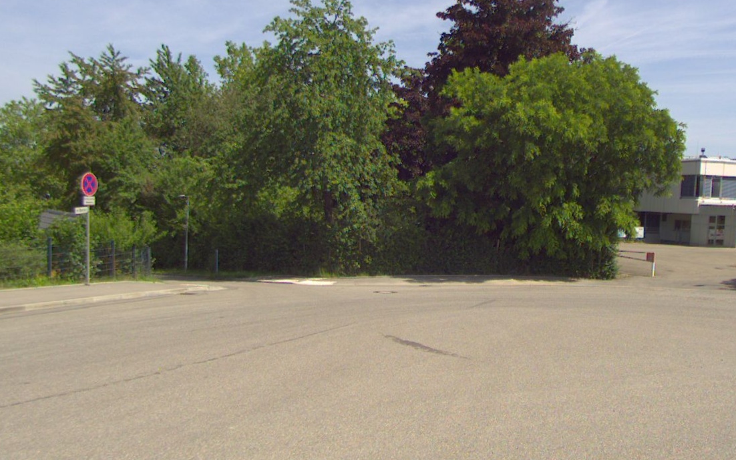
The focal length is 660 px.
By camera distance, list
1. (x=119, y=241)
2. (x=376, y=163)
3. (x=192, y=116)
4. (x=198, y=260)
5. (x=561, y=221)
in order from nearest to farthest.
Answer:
(x=119, y=241)
(x=561, y=221)
(x=376, y=163)
(x=198, y=260)
(x=192, y=116)

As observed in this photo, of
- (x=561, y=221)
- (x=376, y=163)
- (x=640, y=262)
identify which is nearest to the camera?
(x=561, y=221)

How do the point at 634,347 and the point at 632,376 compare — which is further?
the point at 634,347

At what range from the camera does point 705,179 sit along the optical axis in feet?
207

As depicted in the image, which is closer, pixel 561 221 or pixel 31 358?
pixel 31 358

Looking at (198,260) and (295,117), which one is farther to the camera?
(198,260)

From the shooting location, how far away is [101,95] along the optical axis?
4809cm

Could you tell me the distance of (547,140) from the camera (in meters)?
24.5

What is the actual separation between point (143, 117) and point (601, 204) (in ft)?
117

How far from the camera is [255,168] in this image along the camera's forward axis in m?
28.3

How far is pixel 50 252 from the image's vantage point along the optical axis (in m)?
18.5

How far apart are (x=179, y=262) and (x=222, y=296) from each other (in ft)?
76.8

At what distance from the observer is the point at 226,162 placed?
29265 millimetres

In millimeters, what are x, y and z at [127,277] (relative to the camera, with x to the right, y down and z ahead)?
(-7165, 1372, 19815)

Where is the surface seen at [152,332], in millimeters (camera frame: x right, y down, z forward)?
(-3298, 1518, 10129)

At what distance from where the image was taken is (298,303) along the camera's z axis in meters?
15.2

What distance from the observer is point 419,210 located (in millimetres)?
27633

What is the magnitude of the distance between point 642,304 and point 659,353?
7881 millimetres

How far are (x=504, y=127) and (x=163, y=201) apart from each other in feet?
70.8

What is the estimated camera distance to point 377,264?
27.4 m

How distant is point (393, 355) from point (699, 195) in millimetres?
63011

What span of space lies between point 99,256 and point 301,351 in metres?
14.2

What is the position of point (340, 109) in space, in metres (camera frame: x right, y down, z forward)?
(-1.12, -4.86, 27.79)
